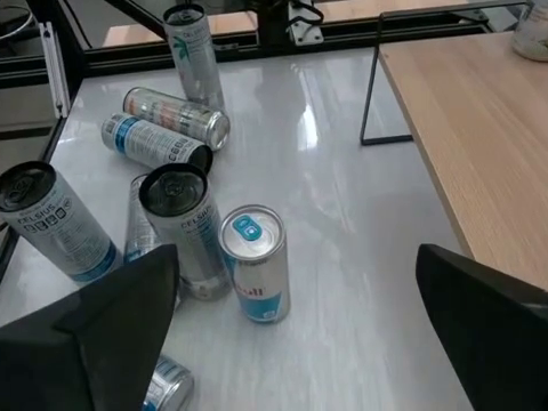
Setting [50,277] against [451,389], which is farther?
[50,277]

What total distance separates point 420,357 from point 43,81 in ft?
2.448

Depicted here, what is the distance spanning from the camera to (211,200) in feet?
0.961

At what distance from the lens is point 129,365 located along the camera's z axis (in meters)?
0.074

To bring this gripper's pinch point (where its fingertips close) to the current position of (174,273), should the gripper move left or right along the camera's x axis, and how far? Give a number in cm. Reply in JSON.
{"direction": "left", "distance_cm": 3.5}

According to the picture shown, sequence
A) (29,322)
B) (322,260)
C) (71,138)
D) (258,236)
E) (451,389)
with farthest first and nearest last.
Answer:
(71,138), (322,260), (451,389), (258,236), (29,322)

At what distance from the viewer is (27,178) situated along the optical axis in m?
0.302

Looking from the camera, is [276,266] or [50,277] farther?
[50,277]

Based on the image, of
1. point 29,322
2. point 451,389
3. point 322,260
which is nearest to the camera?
point 29,322

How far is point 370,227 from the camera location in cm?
43.8

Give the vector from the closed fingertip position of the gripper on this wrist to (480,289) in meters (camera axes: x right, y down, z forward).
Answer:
(0.038, 0.001, -0.027)

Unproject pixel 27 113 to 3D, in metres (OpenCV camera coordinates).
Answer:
(-1.320, -0.493, 1.934)

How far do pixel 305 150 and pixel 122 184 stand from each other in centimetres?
25.7

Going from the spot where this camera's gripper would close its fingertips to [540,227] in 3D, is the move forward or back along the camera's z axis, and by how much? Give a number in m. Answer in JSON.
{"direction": "forward", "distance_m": 0.146}

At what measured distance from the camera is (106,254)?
377 mm

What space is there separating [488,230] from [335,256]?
0.184 metres

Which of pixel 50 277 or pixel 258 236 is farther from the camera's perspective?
pixel 50 277

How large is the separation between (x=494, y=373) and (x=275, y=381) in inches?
11.62

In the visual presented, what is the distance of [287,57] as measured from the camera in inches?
26.45

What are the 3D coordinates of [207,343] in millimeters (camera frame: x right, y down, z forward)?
(-66, 136, 366)

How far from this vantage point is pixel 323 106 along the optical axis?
1.896ft

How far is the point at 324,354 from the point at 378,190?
0.711 ft

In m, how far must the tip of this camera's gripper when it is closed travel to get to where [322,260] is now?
0.312

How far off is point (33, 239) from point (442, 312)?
0.331 m

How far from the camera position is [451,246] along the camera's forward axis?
0.416m

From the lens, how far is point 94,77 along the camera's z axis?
0.670 metres

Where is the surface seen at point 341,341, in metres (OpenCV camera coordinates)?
(0.066, 0.132, 0.360)
